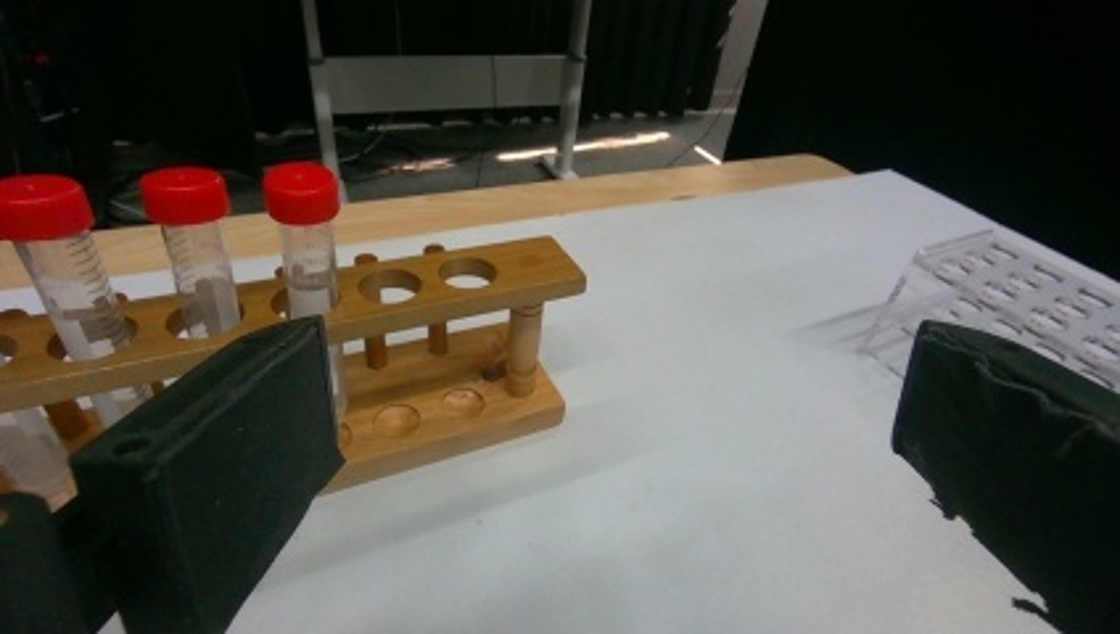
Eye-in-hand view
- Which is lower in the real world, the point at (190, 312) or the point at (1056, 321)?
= point at (1056, 321)
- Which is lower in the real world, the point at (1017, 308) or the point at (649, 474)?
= point at (649, 474)
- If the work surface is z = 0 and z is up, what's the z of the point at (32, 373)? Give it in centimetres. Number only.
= 8.4
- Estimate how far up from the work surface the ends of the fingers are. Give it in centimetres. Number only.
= 13.7
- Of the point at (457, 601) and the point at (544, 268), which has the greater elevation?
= point at (544, 268)
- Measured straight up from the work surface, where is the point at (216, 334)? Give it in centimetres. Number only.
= 8.4
